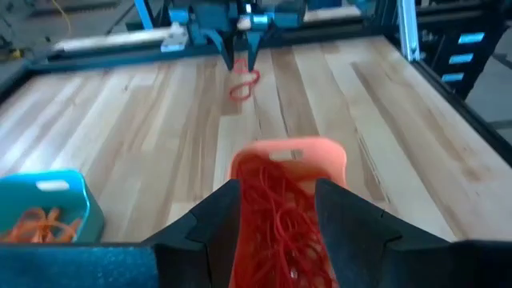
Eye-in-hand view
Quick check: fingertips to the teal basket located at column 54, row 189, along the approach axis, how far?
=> around 5.1 inches
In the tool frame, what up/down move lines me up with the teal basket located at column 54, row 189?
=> 2.9 inches down
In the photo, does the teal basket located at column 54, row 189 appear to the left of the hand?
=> yes
